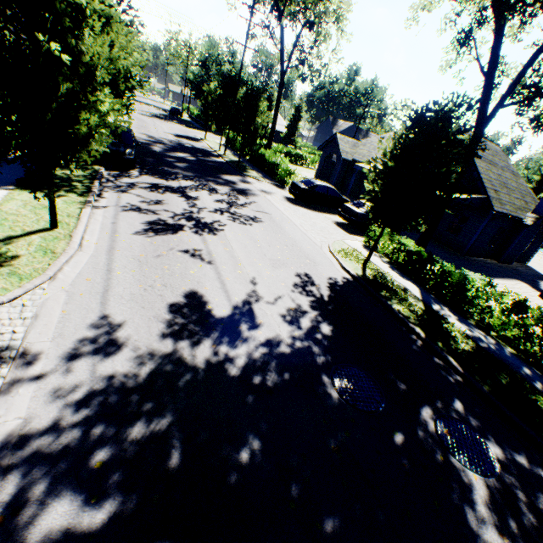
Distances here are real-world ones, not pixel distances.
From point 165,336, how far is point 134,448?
2.04 m

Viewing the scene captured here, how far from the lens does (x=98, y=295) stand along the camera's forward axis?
18.6 ft

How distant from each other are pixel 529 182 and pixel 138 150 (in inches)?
3335

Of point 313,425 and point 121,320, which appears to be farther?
point 121,320

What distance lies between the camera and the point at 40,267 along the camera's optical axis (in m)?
5.77

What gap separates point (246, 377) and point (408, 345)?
4.91 m

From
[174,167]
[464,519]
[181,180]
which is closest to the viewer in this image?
[464,519]

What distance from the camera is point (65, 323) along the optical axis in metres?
4.84

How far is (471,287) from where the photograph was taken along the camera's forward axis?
10359 millimetres

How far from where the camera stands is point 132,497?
3084mm

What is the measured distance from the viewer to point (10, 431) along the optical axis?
3273mm

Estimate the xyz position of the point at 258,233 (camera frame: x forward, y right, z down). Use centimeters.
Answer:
(1146, -56, -159)

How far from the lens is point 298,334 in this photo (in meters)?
6.46

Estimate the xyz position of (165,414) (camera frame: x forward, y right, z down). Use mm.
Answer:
(3977, -1560, 2094)

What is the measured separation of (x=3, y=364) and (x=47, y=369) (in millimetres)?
560

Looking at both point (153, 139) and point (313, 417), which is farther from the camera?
point (153, 139)

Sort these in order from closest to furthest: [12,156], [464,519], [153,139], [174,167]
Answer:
1. [464,519]
2. [12,156]
3. [174,167]
4. [153,139]

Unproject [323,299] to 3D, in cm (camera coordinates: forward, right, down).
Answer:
(827, 159, 87)

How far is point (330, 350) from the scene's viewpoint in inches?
248

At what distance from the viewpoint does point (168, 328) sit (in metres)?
5.44

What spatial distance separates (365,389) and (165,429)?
384 centimetres

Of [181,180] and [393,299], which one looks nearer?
[393,299]

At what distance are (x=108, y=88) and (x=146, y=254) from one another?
4.37m
